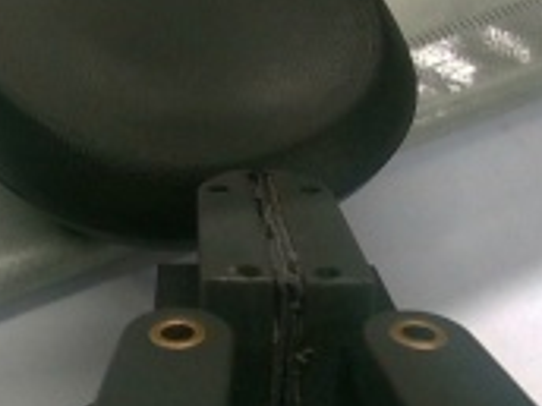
* **sensor-to-spot at 80,310 distance:** 0.13 m.
* **distance from camera to the spot at 486,376:** 0.07 m.
* **the spot at 341,332 camera range:** 0.08 m.
* **direct distance the spot at 445,313–the spot at 7,83:** 0.09 m.
* **distance the spot at 80,310 to the spot at 149,61:** 0.05 m.
* **estimated 3D distance, the spot at 322,64 to the spot at 486,376:** 0.07 m.
* **the spot at 445,313 observed depth:** 0.14 m.
